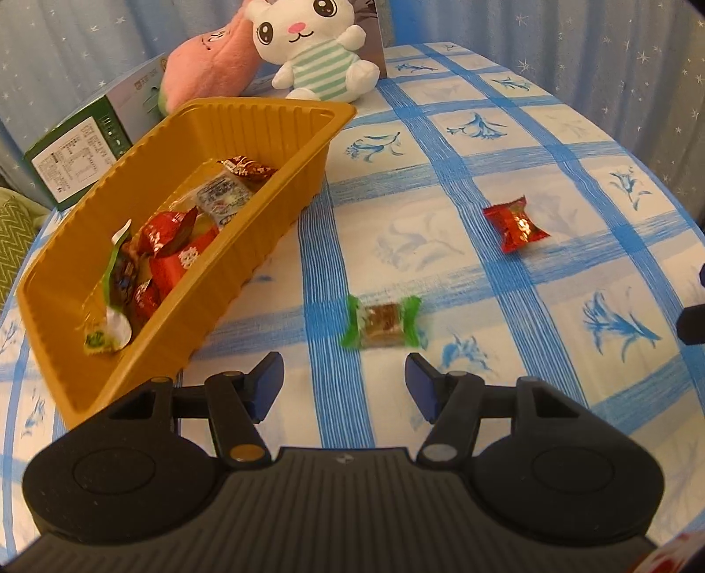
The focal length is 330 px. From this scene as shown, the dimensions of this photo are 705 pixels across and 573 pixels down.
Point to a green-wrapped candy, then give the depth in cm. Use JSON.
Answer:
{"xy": [381, 323], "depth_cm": 17.5}

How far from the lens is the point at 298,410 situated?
0.168 m

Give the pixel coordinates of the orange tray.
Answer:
(273,212)

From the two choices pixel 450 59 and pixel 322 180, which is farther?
pixel 450 59

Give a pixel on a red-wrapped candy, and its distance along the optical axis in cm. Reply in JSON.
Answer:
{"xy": [514, 224], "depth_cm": 19.4}

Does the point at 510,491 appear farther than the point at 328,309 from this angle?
No

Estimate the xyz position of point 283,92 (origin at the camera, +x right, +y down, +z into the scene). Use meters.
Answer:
(-0.090, -0.278, 0.431)

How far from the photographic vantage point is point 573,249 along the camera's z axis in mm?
191

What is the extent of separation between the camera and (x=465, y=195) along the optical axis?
9.31 inches

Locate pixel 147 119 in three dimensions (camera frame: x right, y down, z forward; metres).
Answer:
(-0.295, -0.239, 0.387)

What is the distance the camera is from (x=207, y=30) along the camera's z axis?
501mm

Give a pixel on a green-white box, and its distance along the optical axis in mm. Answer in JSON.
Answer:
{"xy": [83, 149], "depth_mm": 329}

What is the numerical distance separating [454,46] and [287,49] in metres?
0.382

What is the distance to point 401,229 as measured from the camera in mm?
228

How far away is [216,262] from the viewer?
6.10 inches

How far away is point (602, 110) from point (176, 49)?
91.5 cm

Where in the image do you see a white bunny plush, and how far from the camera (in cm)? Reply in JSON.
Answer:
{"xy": [314, 48], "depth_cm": 29.6}

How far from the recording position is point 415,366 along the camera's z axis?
4.80 inches

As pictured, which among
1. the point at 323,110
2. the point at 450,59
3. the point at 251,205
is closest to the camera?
the point at 251,205

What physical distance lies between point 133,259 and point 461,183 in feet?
0.925

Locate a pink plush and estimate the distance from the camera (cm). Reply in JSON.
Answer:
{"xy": [207, 70], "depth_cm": 35.2}

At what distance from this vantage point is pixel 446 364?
0.550 feet

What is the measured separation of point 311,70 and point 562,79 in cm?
55.7
